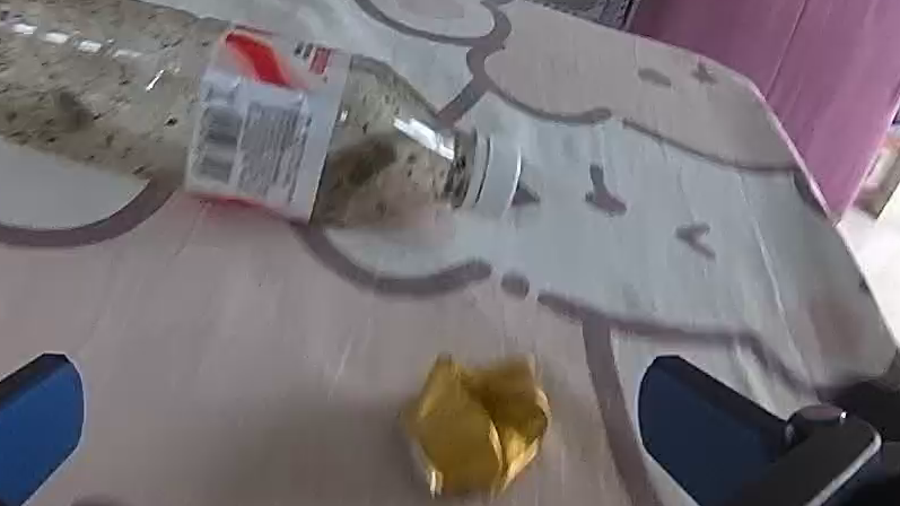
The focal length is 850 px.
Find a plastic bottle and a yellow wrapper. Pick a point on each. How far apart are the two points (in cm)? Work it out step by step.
Plastic bottle: at (221, 110), depth ≈ 29.3 cm
Yellow wrapper: at (478, 426), depth ≈ 23.1 cm
Gap across the image ≈ 12.4 cm
Depth gap = 29.3 - 23.1 = 6.2 cm
Distance = √(gap across the image² + depth gap²) = √(12.4² + 6.2²) = 13.9 cm
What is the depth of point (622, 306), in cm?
32.6
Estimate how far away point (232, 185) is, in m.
0.306
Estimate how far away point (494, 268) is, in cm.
32.9
